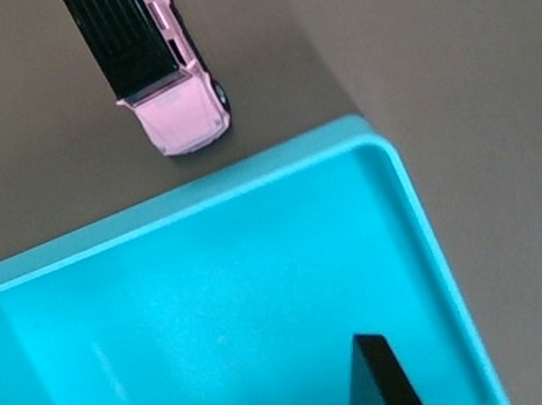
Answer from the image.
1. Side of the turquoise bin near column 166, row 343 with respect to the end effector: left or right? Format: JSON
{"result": "left"}
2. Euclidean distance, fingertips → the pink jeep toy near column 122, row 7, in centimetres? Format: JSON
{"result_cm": 23.3}
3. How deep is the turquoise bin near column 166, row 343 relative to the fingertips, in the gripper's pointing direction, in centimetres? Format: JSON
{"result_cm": 27.0}
